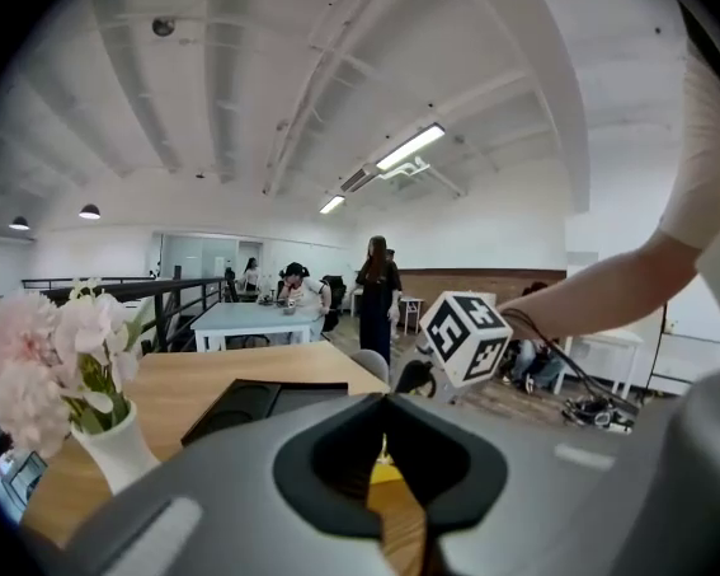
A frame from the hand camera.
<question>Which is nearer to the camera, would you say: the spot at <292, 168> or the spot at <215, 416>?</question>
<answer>spot at <215, 416></answer>
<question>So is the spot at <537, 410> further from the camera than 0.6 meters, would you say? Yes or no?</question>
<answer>Yes.</answer>
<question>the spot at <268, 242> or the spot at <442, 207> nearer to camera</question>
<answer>spot at <442, 207></answer>
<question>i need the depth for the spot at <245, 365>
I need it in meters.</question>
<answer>0.63</answer>
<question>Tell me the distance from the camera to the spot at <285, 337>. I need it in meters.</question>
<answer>2.22</answer>
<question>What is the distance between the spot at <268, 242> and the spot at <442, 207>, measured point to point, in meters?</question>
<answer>4.85</answer>
